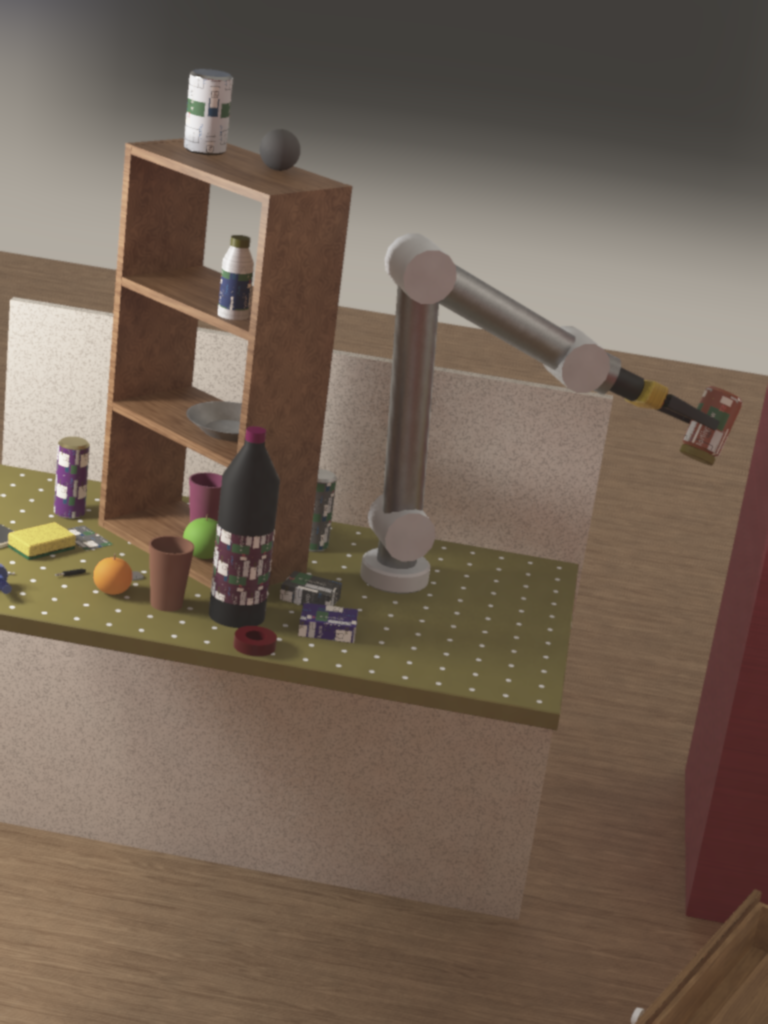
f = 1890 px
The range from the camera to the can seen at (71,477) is 3.2m.
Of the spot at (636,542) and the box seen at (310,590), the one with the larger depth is the spot at (636,542).
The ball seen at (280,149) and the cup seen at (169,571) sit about 0.7m from each other.
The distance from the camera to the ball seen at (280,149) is 2.9m.
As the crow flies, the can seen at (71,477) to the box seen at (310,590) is 0.5m.
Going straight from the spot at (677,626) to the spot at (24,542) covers 2.5m.
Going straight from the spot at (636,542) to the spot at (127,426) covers 2.8m.
